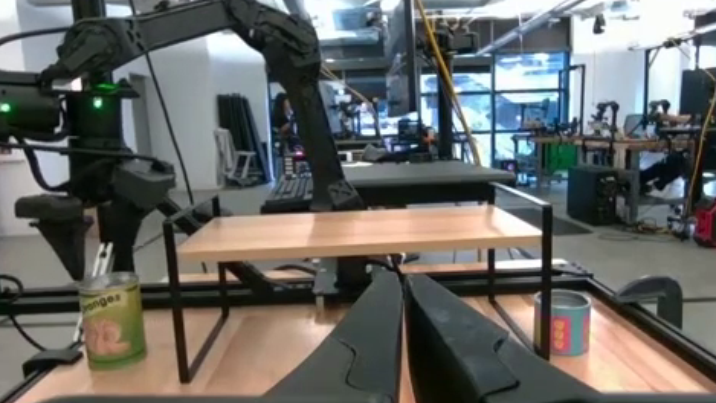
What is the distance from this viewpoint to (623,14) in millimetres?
5228

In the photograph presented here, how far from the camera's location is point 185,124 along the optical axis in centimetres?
562.7

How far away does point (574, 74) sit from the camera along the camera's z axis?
215.57 inches

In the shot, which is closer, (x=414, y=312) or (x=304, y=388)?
(x=304, y=388)

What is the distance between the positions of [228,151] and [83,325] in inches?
206.10

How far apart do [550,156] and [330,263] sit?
5447 mm

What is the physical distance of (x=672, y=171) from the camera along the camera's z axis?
480.8 cm

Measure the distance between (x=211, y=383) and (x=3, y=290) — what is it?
1.658 ft

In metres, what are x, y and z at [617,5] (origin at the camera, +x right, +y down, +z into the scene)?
(2.758, -2.084, 5.261)

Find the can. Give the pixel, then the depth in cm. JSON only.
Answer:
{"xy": [112, 316], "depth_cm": 57.1}

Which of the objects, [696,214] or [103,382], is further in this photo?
[696,214]

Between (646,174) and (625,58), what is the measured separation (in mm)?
1345

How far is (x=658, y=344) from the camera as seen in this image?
58.8 cm

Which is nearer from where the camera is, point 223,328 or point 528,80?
point 223,328

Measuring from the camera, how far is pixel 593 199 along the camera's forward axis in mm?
4983

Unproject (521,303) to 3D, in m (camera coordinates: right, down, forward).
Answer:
(0.242, 0.150, 0.732)

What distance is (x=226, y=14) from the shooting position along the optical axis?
619 mm

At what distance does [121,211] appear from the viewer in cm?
59.1
